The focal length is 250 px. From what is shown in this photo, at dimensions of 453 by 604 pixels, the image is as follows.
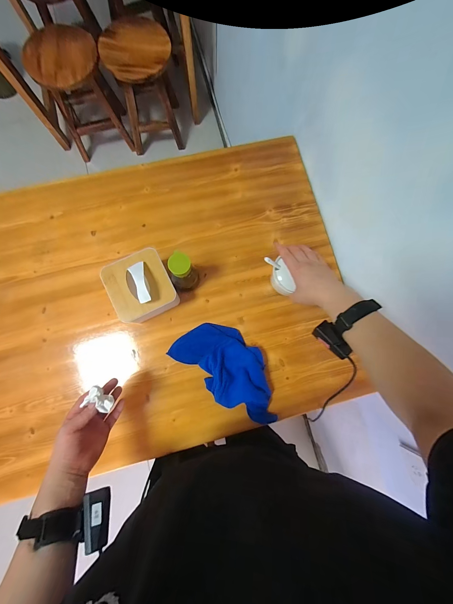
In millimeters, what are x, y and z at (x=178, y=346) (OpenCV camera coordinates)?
(-111, 103, 583)

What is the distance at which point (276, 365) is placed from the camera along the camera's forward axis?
58.6 centimetres

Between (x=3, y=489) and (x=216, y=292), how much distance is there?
605mm

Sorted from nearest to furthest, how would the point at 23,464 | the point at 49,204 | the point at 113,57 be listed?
the point at 23,464 → the point at 49,204 → the point at 113,57

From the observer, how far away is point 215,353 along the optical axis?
1.862ft

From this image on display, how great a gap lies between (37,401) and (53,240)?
1.205ft

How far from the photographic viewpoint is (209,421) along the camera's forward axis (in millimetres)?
569

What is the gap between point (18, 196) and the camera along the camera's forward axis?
0.600m

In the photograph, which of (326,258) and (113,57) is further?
(113,57)

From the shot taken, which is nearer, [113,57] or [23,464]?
[23,464]

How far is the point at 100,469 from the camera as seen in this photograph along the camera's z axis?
1.793 ft

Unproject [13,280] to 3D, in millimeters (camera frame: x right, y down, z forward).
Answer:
(-488, -50, 581)

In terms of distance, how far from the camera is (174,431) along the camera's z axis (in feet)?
1.814

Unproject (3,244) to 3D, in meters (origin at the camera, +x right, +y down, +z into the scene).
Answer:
(-0.521, -0.133, 0.592)

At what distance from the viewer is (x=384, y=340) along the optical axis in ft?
1.130

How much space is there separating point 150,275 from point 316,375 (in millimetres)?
434

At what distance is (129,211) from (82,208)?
11.4 cm

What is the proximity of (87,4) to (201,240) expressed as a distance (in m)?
1.472

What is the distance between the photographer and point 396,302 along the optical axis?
19.44 inches

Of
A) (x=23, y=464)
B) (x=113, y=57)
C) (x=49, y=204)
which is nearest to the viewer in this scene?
(x=23, y=464)

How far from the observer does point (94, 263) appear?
608 millimetres

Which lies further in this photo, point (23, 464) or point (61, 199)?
point (61, 199)

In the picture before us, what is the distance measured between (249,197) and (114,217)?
33.7cm
